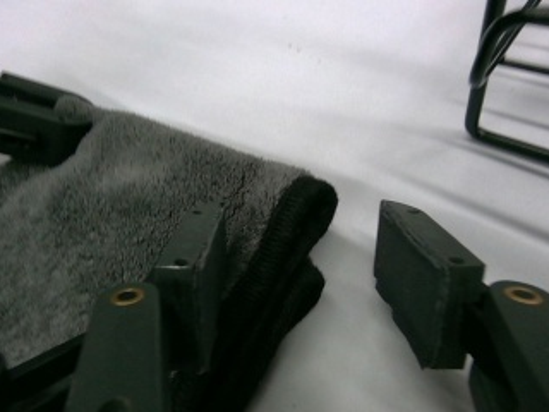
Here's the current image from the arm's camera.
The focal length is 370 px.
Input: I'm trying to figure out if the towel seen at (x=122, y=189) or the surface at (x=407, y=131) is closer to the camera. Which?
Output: The towel seen at (x=122, y=189)
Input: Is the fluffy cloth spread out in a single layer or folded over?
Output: The cloth is folded over, with its layers stacked at the edge.
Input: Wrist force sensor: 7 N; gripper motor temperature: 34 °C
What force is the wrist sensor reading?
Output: 7 N
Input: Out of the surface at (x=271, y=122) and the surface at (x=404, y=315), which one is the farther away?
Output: The surface at (x=271, y=122)
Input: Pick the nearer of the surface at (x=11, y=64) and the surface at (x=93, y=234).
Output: The surface at (x=93, y=234)
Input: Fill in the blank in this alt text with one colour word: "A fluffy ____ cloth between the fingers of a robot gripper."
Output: Grey
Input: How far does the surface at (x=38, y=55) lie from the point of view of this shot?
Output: 25.0 centimeters
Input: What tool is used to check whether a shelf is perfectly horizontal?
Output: A spirit level
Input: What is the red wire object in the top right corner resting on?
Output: The wire object is black, not red, and it is resting on a white surface.
